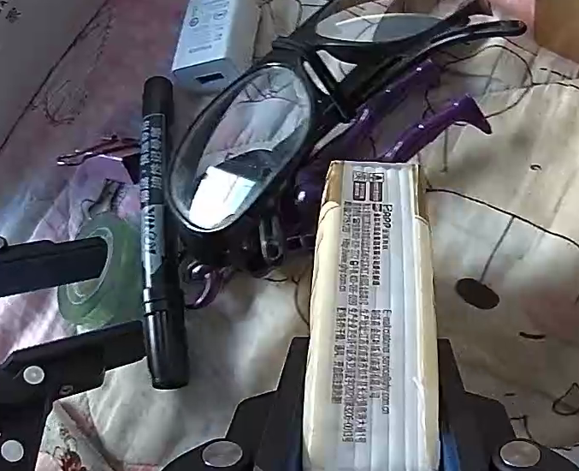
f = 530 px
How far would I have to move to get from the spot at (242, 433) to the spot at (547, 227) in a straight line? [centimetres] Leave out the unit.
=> 11.1
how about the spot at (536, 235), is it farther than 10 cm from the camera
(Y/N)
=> Y.
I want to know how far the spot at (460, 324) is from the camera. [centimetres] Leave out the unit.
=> 14.7
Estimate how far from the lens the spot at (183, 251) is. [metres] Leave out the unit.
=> 0.176
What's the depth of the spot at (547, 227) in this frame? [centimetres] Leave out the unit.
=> 14.5
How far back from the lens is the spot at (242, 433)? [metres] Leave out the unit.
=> 0.085
